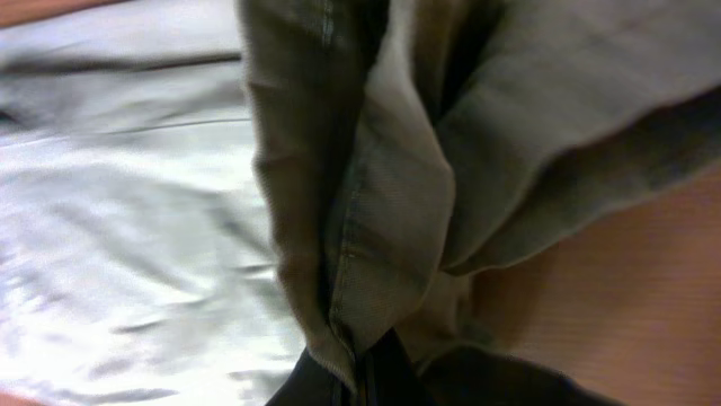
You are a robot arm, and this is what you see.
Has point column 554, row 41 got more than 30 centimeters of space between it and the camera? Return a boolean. false
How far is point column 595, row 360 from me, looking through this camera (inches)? 7.8
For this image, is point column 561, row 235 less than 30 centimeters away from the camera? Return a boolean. true
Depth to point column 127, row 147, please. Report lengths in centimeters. 23.9
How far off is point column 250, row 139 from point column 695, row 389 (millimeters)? 278
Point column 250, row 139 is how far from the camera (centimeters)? 22.0
